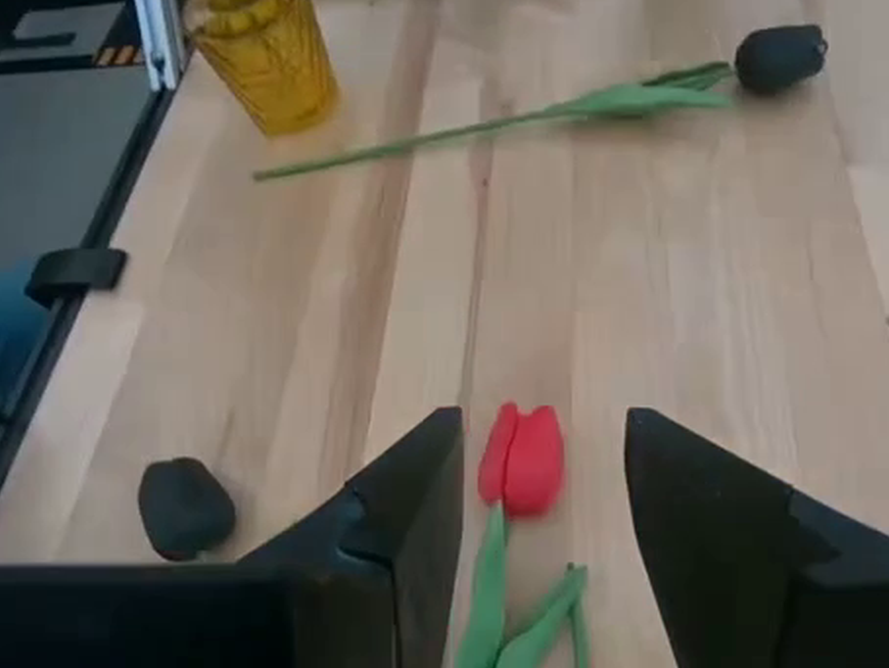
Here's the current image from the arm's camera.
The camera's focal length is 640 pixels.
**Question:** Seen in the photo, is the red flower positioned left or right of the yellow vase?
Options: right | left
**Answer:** right

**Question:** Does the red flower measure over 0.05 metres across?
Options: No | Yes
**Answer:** No

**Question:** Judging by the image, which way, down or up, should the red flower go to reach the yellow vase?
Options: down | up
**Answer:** up

